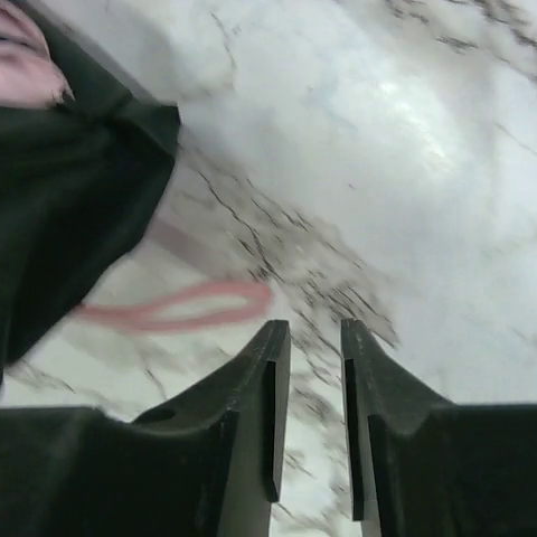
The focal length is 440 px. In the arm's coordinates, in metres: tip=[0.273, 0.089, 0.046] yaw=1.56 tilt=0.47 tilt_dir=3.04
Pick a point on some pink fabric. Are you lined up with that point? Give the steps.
Pink fabric: at (13, 75)
Going straight down, the gripper lands at: (315, 283)
Error right in the image ≈ -0.067 m
Error up in the image ≈ 0.079 m
Image right, in the arm's axes = (cos(yaw), sin(yaw)) = (cos(1.56), sin(1.56)) = (0.011, 1.000)
Image up, in the arm's axes = (-sin(yaw), cos(yaw)) = (-1.000, 0.011)
Move = error right × image right + error up × image up = -0.067 × (0.011, 1.000) + 0.079 × (-1.000, 0.011) = (-0.080, -0.066) m
Target = tip + move = (0.273, 0.089) + (-0.080, -0.066) = (0.193, 0.023) m
Distance to move = √((-0.080)² + (-0.066)²) = 0.104 m
Lined up (within 0.02 m)? 0.104 ≥ 0.02, so no
